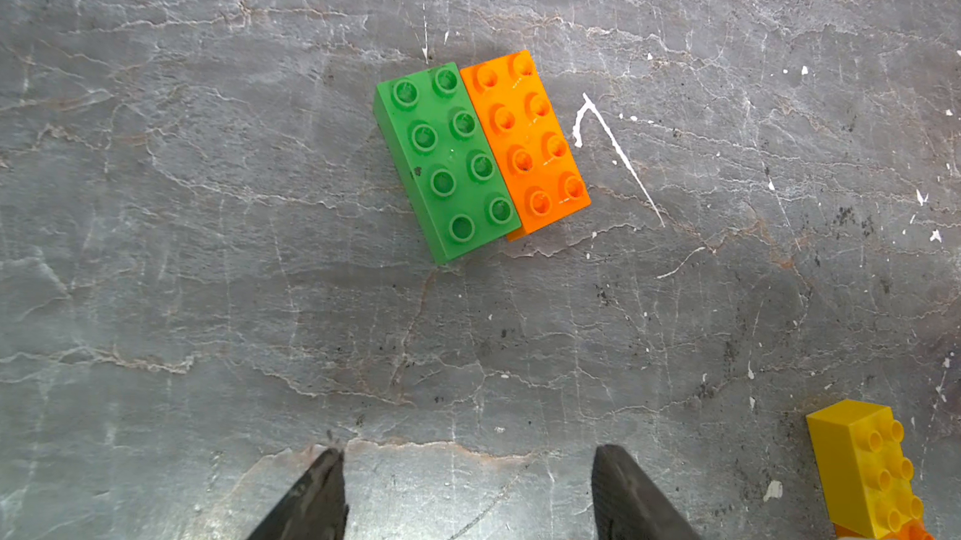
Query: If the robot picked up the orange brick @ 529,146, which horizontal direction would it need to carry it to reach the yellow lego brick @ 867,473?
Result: right
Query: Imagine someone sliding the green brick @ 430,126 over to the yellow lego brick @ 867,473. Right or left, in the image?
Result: right
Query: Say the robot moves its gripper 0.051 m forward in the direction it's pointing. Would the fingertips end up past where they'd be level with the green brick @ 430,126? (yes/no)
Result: no
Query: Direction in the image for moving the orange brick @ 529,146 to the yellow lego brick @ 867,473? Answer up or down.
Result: down
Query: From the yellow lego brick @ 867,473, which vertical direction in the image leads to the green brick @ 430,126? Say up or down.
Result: up
